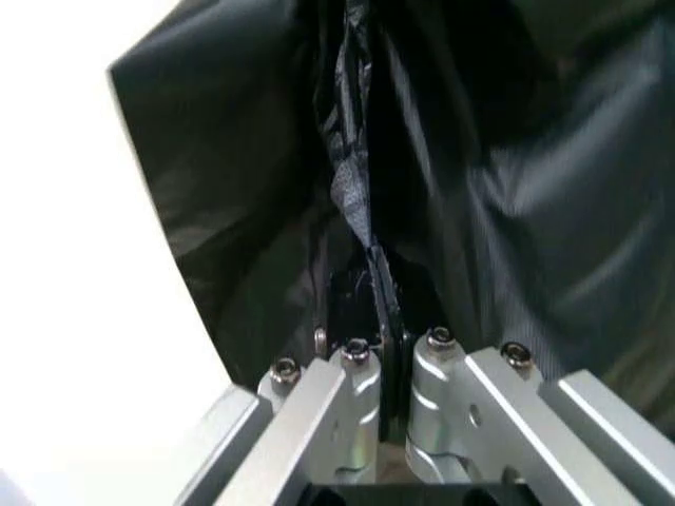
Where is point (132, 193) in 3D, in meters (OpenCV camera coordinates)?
(-0.141, -0.031, 0.234)

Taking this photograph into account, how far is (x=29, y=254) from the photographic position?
0.282m

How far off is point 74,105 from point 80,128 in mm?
11

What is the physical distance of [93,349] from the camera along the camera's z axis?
305 mm

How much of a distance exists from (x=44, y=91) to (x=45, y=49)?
2.2 centimetres

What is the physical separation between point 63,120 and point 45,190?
5.4 centimetres

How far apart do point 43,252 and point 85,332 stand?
0.061 m

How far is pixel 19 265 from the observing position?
28.9cm

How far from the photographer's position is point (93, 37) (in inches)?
7.84

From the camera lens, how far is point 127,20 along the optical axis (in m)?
0.191

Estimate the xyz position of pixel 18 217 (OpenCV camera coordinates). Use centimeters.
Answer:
(-25.5, -2.1, 27.0)

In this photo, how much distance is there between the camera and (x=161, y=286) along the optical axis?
258 mm

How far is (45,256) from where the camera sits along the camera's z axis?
0.914 ft

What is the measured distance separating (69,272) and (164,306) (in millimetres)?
89

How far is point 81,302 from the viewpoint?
28.8 cm

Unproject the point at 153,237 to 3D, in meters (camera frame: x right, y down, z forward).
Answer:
(-0.131, -0.008, 0.243)

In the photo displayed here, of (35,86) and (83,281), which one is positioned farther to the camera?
(83,281)

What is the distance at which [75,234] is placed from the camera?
26.2 cm

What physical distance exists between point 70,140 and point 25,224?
0.290 ft
